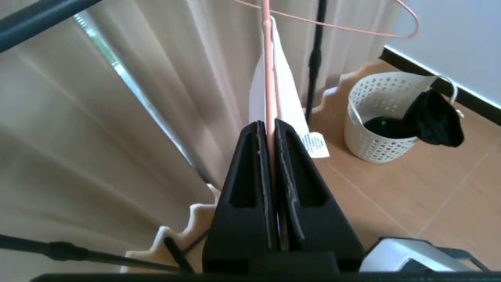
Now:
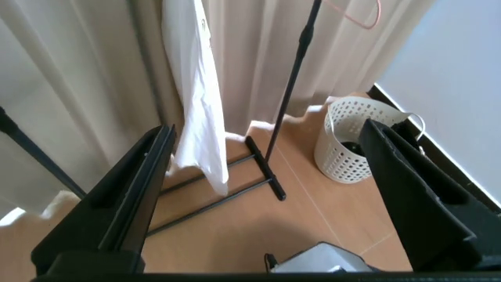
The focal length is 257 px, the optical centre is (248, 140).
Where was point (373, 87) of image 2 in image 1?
[383, 50]
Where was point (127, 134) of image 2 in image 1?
[167, 190]
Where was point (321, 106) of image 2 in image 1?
[336, 88]
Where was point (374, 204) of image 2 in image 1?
[421, 174]
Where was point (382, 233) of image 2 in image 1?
[438, 202]
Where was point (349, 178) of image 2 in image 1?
[388, 157]
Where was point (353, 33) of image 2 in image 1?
[352, 13]
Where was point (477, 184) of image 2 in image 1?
out of view
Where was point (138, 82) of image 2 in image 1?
[165, 150]
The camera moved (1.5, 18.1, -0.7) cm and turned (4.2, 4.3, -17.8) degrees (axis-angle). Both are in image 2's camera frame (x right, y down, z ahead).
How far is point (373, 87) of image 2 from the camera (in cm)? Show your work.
Match in image 1: (383, 50)
Lens distortion: small
With the camera's turn undone = (383, 50) rotated by (-4.2, -4.3, 17.8) degrees = (374, 113)
Shift in y = 113 - 87 = 26 px
Pixels from centre = 113 - 140 = -27 px
Depth = (focal length · move down - pixels from centre · move ahead) / shift = (257 · 18.1 - (-27) · (-0.7)) / 26 = (4651.7 - 18.9) / 26 = 4632.8 / 26 = 178.2 cm
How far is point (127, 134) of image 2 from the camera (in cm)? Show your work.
Match in image 1: (167, 190)
Lens distortion: small
With the camera's turn undone = (167, 190) rotated by (-4.2, -4.3, 17.8) degrees = (129, 180)
Shift in y = 180 - 134 = 46 px
Pixels from centre = 180 - 140 = 40 px
Depth = (focal length · move down - pixels from centre · move ahead) / shift = (257 · 18.1 - 40 · (-0.7)) / 46 = (4651.7 - (-28)) / 46 = 4679.7 / 46 = 101.7 cm
